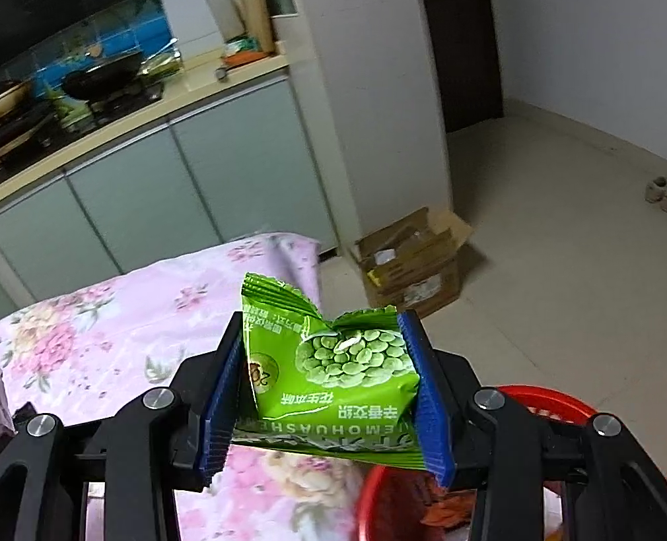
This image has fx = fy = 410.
Input: Could you check if the point at <438, 207> is closer to the camera than 200 cm? Format: JSON
Output: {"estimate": true}
Input: Roughly how far is the point at <578, 245> from the point at <28, 391> in the actual scene (cm)? Format: JSON
Output: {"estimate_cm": 153.8}
Input: Need the closer of the point at <267, 530> and the point at <28, 391> to the camera. Format: JSON
Output: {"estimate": "point at <267, 530>"}
Input: Report the depth value at the point at <143, 191>. Answer in cm. Format: JSON
Output: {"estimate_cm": 112.0}
Input: For this photo, is the point at <409, 237> or the point at <150, 439> closer to the camera? Format: JSON
Output: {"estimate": "point at <150, 439>"}
Input: Give an estimate of the distance between the point at <150, 439> and the point at <409, 237>. Answer in cm. Format: JSON
Output: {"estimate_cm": 115.5}
